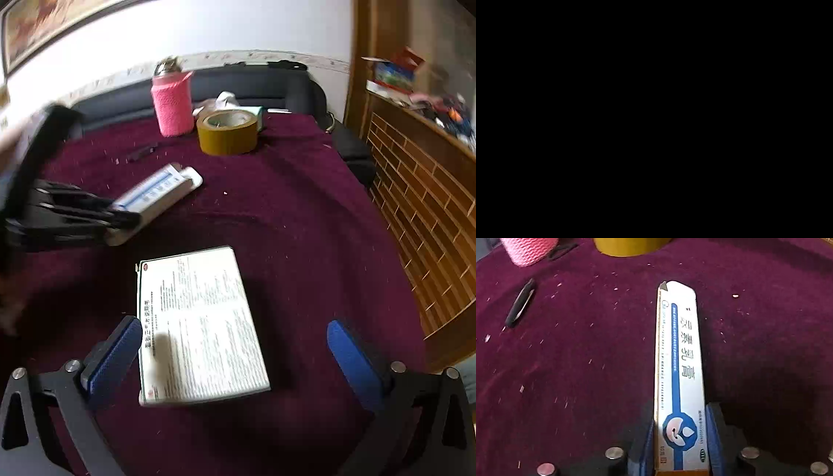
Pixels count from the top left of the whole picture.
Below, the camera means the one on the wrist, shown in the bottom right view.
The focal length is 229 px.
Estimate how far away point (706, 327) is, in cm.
18.0
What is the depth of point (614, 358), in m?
0.168
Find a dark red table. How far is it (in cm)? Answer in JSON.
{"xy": [776, 322], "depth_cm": 18.1}
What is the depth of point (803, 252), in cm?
23.6
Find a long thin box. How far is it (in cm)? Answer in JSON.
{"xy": [679, 374], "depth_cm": 12.6}
